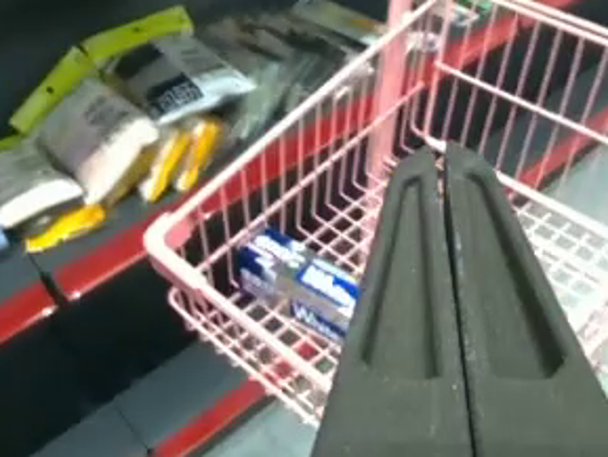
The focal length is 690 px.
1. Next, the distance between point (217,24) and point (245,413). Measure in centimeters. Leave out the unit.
67.8
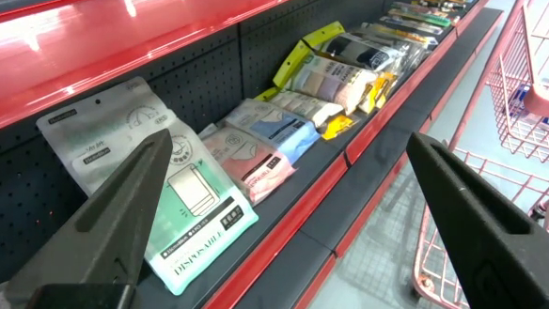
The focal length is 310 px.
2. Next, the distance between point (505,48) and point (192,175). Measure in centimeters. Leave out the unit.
75.1
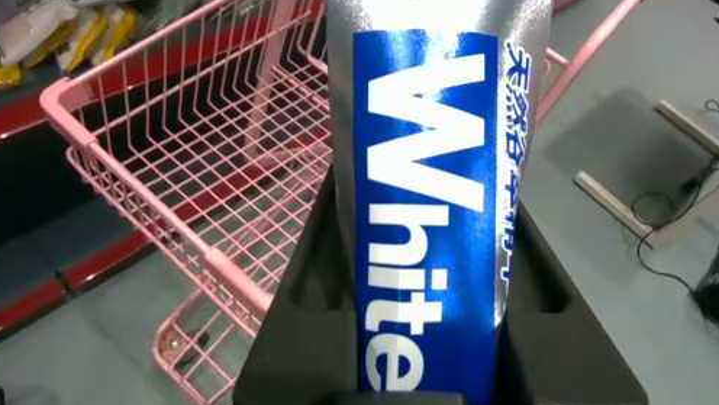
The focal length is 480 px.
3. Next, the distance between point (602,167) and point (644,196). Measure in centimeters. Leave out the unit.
16.6
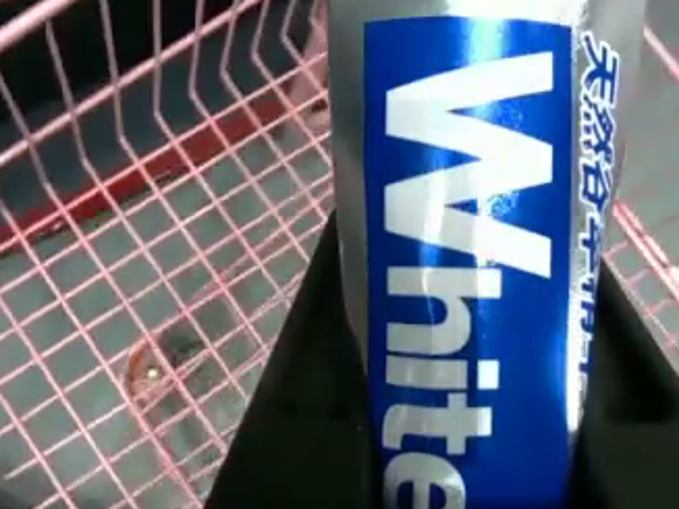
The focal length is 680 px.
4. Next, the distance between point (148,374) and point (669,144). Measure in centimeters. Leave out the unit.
90.9
